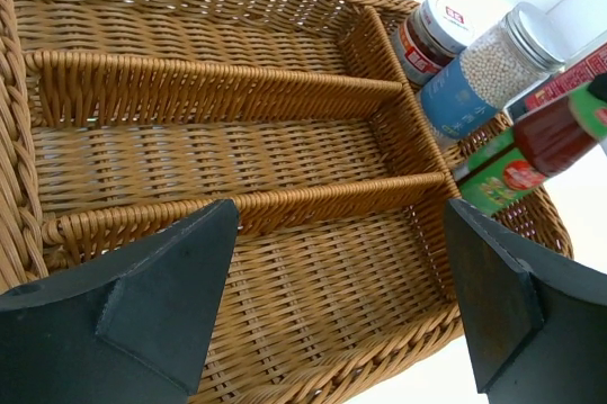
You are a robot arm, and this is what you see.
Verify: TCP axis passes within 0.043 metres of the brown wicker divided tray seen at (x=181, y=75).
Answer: no
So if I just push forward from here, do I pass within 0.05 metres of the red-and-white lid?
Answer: no
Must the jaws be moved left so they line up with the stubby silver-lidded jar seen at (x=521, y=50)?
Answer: no
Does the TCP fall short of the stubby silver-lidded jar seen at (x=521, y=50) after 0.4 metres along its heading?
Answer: no
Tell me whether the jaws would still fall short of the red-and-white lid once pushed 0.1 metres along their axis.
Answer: yes
